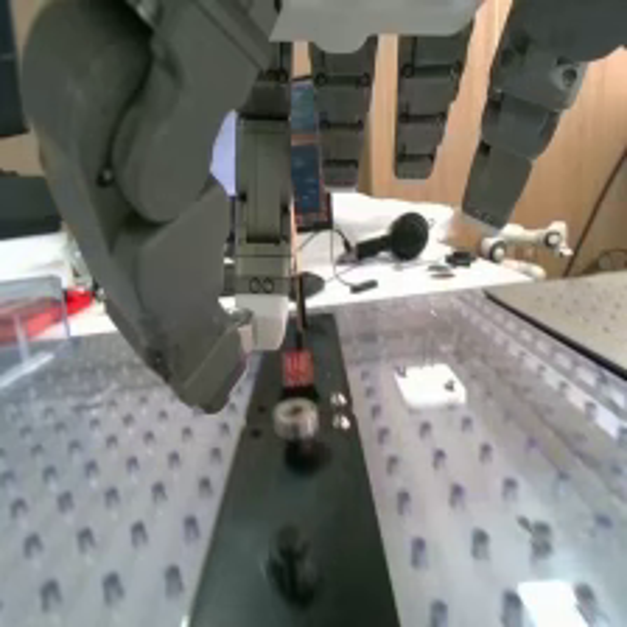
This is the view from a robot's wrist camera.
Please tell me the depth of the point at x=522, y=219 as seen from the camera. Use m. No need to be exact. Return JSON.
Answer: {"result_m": 2.65}
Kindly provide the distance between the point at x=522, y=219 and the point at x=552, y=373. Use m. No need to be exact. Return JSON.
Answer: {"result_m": 2.75}
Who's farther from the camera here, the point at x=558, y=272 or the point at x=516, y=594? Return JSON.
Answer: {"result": "point at x=558, y=272"}
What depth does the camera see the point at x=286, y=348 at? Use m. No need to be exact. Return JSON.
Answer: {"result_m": 0.33}
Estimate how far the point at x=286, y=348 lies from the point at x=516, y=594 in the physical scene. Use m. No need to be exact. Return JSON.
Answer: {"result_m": 0.23}
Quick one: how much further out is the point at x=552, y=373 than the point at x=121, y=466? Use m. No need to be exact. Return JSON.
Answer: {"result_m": 0.04}
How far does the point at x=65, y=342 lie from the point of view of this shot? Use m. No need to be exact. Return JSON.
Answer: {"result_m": 0.44}
